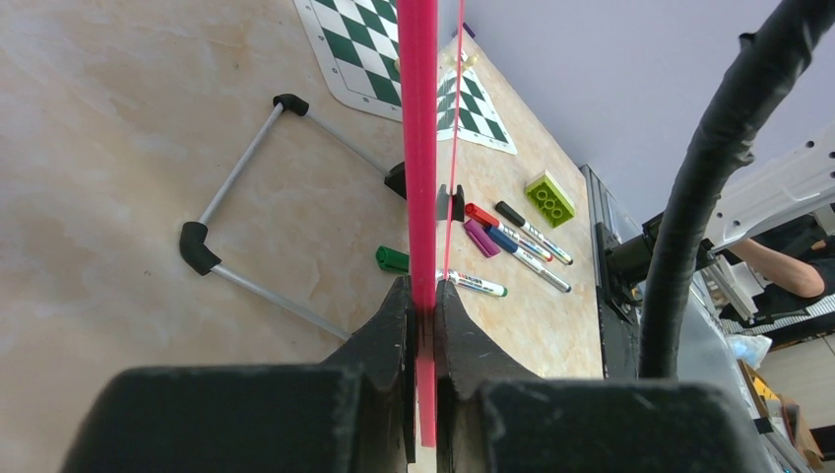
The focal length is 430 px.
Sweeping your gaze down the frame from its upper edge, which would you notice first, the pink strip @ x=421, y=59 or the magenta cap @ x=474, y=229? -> the pink strip
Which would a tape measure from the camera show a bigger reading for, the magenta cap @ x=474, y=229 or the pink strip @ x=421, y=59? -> the magenta cap
